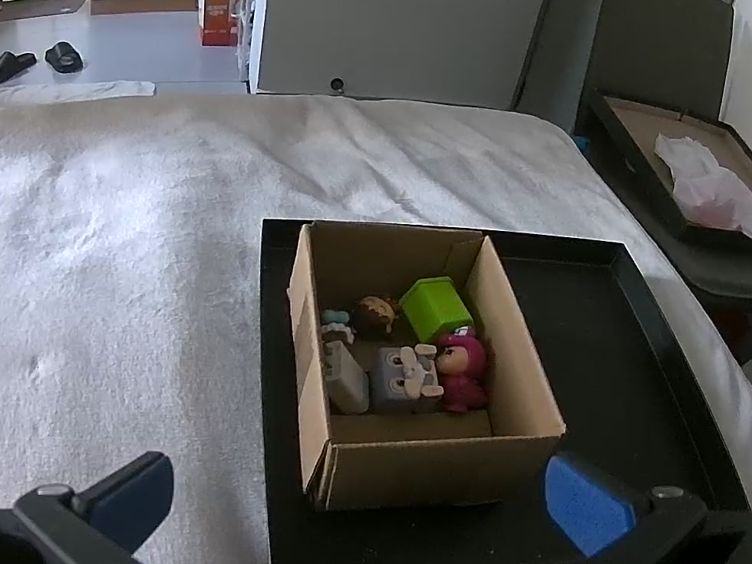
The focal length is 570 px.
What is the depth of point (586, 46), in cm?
152.7
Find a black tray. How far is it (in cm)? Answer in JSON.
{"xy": [614, 362], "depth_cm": 52.9}
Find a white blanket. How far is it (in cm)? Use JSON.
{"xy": [23, 285], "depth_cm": 47.3}
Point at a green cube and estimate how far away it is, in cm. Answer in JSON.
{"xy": [435, 308], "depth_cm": 45.6}
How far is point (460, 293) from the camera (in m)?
0.503
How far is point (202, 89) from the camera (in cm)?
188.7
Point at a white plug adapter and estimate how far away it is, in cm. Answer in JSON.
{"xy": [345, 381], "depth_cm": 40.5}
